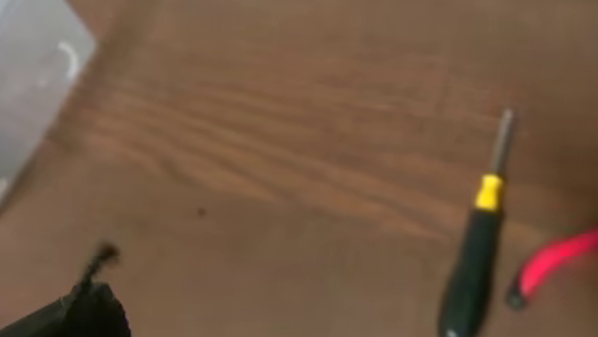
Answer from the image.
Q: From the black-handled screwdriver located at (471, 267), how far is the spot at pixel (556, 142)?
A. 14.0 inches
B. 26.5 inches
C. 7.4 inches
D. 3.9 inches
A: D.
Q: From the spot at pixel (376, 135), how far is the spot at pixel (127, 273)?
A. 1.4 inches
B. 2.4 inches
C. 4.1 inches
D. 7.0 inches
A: D.
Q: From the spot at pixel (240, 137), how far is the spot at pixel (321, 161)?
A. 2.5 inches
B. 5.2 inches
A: A.
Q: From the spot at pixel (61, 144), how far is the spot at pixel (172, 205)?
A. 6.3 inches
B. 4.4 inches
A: B.
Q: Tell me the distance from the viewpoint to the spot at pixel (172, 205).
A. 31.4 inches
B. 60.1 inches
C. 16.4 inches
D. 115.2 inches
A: C.
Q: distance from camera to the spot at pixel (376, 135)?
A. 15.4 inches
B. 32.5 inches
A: A.
